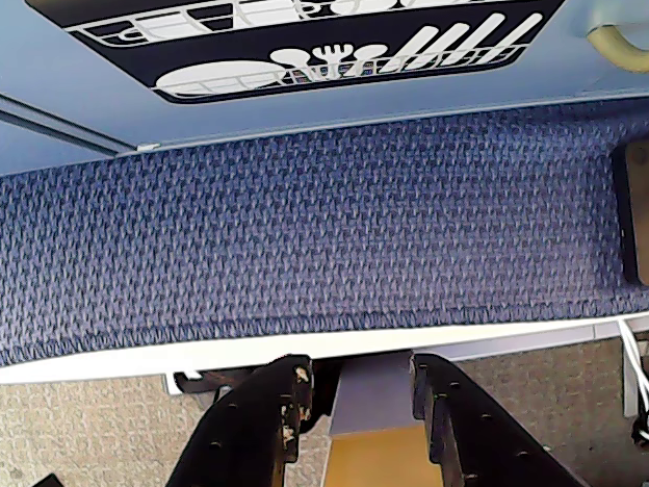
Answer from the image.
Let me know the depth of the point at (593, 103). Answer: 0.254 metres
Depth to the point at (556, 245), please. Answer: 0.260 metres
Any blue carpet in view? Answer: yes
